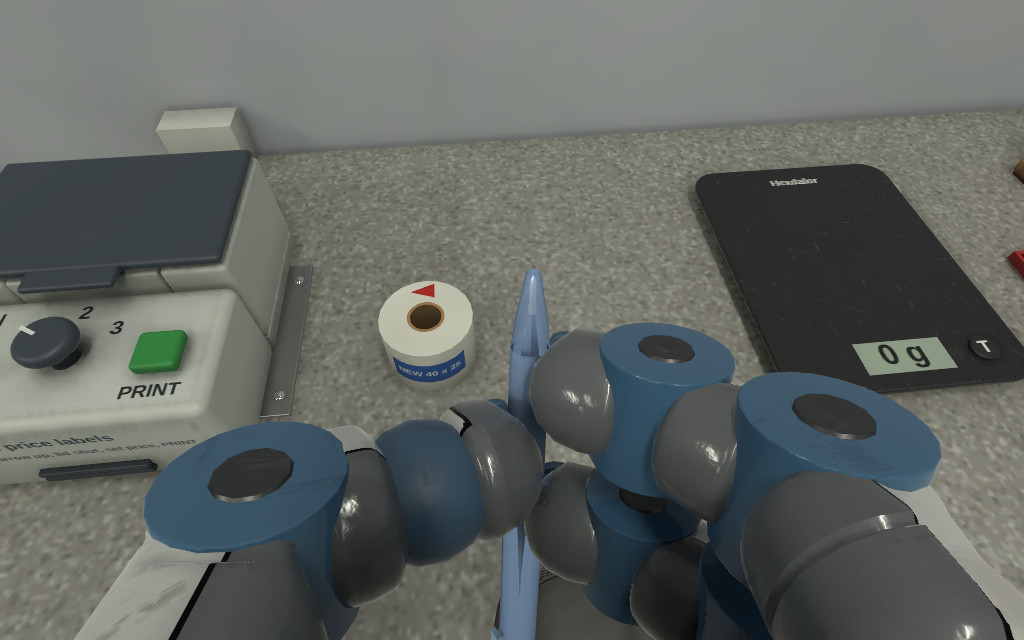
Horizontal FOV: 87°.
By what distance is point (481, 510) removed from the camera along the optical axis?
0.09 metres

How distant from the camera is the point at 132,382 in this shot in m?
0.28

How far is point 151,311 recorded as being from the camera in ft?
1.02

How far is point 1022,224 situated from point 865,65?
0.631 ft

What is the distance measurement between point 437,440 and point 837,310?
0.38m

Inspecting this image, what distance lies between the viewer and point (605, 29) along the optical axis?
17.77 inches

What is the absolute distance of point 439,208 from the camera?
466 millimetres

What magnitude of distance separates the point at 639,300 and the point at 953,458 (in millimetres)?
215

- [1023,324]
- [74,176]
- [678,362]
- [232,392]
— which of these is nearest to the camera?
[678,362]

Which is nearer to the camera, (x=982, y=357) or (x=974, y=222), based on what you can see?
(x=982, y=357)

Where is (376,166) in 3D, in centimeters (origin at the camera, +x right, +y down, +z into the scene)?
(-12.5, -14.2, 50.0)

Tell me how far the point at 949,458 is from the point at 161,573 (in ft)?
1.36

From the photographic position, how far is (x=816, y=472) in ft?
0.20

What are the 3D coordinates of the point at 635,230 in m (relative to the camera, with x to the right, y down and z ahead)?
(0.103, -0.075, 0.451)

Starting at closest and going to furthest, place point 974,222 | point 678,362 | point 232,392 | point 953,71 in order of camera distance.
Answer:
point 678,362 → point 232,392 → point 974,222 → point 953,71

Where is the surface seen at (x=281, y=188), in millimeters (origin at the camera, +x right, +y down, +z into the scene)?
(-205, -117, 481)

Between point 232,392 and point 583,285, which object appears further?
point 583,285

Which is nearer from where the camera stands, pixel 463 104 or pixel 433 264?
pixel 433 264

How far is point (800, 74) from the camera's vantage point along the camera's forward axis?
50.3 centimetres

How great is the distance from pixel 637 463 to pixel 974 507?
351 mm

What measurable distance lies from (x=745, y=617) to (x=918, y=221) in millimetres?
475

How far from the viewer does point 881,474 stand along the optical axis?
0.195 feet

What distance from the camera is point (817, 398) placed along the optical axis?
0.07 m
